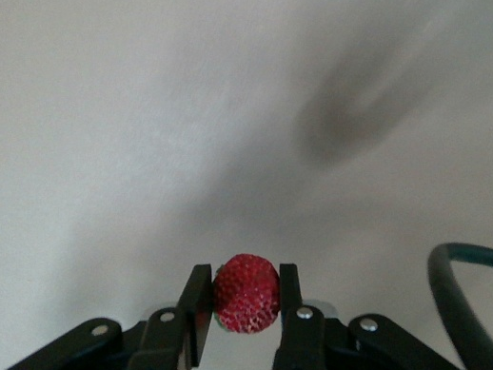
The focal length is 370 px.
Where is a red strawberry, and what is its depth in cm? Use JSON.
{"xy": [246, 283], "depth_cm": 14.0}
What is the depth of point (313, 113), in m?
0.216
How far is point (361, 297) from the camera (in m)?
0.275
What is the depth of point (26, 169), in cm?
26.4
